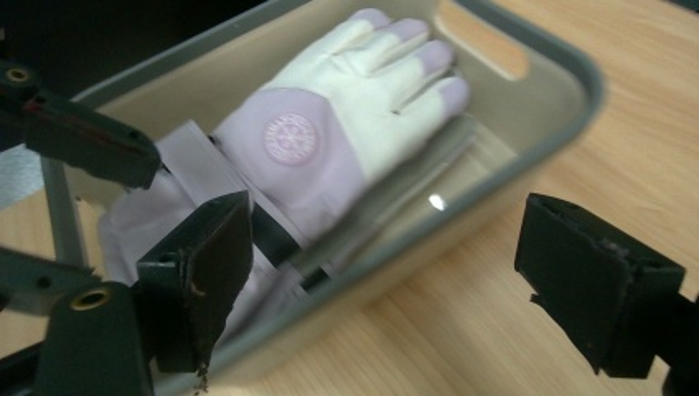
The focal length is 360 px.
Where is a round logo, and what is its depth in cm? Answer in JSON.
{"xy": [289, 132], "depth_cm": 19.6}
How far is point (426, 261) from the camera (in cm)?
21.2
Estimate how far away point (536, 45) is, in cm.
19.7
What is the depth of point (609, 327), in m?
0.067
